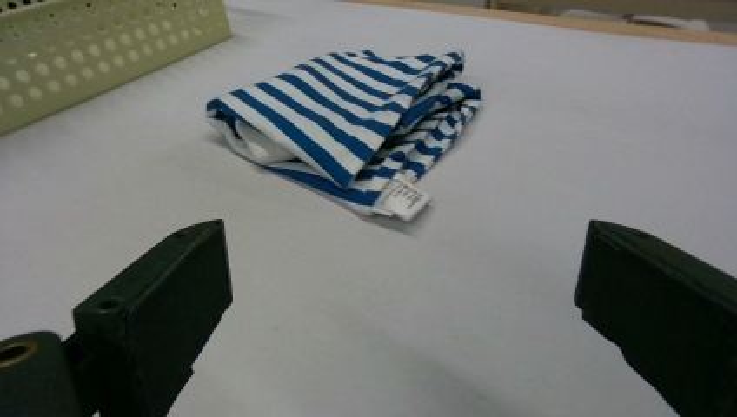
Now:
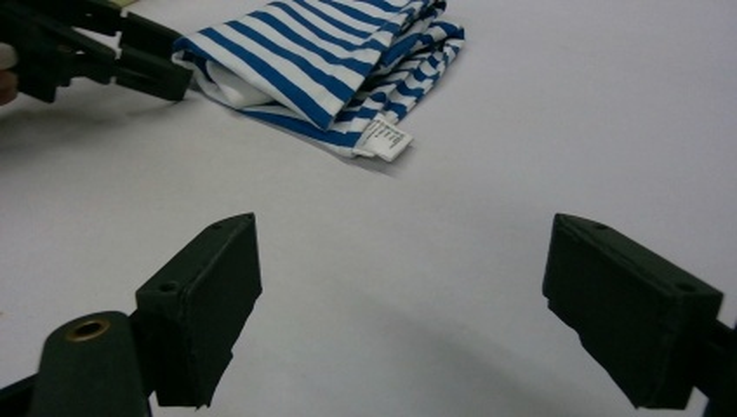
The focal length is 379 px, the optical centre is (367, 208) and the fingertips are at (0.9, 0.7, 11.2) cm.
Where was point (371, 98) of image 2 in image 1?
[390, 157]
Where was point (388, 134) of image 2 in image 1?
[407, 193]
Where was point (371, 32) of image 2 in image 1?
[391, 93]
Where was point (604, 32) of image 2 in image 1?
[617, 94]
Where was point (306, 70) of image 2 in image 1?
[329, 130]
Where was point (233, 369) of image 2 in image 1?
out of view
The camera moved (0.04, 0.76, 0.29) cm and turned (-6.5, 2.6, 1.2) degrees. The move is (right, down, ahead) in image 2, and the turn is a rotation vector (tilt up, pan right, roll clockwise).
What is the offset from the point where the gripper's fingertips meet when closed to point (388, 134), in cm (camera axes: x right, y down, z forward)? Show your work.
Match in image 1: (407, 193)
Lens distortion: small
Corrected for the turn = (407, 193) rotated by (6.5, -2.6, -1.2) degrees = (389, 149)
Parallax in y = 149 - 134 = 15 px
Pixels from centre = 149 - 208 = -59 px
Depth = (focal length · move down - pixels from centre · move ahead) / parallax = (379 · 0.76 - (-59) · 0.29) / 15 = (288.04 - (-17.11)) / 15 = 305.15 / 15 = 20.3 cm
Right of the camera = (x - centre x) · depth / focal length = (388 - 367) · 20.3 / 379 = 1.1 cm
Down from the camera = (y - centre y) · depth / focal length = (134 - 208) · 20.3 / 379 = -4.0 cm
From the fingertips = (right, down, depth) - fingertips = (1.1, -4.0, 20.3) - (0.9, 0.7, 11.2) = (0.2, -4.7, 9.1) cm
Between the fingers? no
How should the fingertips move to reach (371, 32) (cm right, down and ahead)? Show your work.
Match in image 1: (391, 93)
Lens distortion: small, but there's too little parallax to triangulate reliably
Estimated depth ≈ 24.8 cm
Right of the camera = (x - centre x) · depth / focal length = (371 - 367) · 24.8 / 379 = 0.3 cm
Down from the camera = (y - centre y) · depth / focal length = (32 - 208) · 24.8 / 379 = -11.5 cm
From the fingertips = (right, down, depth) - fingertips = (0.3, -11.5, 24.8) - (0.9, 0.7, 11.2) = (-0.6, -12.2, 13.6) cm
Between the fingers? no
